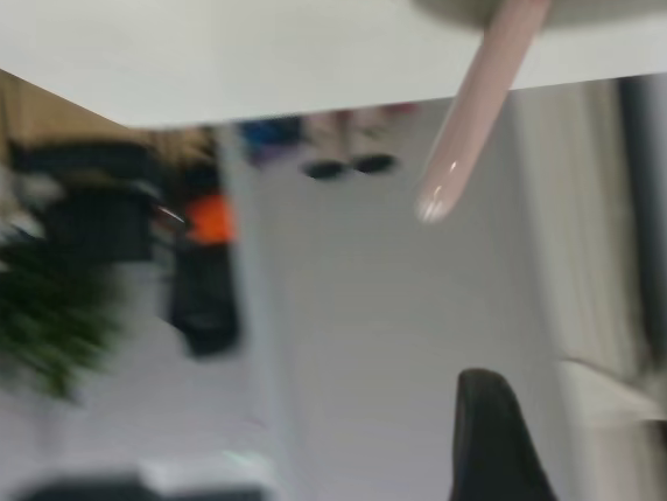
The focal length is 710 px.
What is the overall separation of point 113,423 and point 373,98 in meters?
2.948

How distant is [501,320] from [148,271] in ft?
7.277

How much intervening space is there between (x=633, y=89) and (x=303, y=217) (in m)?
0.688

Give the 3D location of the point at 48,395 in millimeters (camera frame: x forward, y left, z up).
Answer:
(3049, 1202, -612)

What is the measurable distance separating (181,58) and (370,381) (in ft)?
3.496

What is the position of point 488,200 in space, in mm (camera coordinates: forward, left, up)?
(1375, -298, 97)

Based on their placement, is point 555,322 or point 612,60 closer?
point 612,60

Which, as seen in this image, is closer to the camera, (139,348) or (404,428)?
(404,428)

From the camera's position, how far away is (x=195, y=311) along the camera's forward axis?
3.216 meters

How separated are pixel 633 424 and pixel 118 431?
2.612 m

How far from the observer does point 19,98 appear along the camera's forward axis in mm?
2245

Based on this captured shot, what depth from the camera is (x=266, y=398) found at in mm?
1500

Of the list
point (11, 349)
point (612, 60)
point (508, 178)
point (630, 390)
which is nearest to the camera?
point (612, 60)

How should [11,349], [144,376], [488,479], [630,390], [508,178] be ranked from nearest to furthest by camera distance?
[488,479] < [630,390] < [508,178] < [11,349] < [144,376]

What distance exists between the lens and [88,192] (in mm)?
2684

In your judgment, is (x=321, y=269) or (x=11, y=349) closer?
(x=321, y=269)

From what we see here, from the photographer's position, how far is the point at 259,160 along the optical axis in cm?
150.5

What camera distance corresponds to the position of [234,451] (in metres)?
3.253

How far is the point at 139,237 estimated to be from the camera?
107.99 inches

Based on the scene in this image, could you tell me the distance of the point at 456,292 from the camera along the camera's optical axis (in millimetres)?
1391

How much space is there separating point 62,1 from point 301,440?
1229 mm

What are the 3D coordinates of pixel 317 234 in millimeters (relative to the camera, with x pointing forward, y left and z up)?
(1471, 32, 34)

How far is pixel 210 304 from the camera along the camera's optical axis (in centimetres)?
320.0
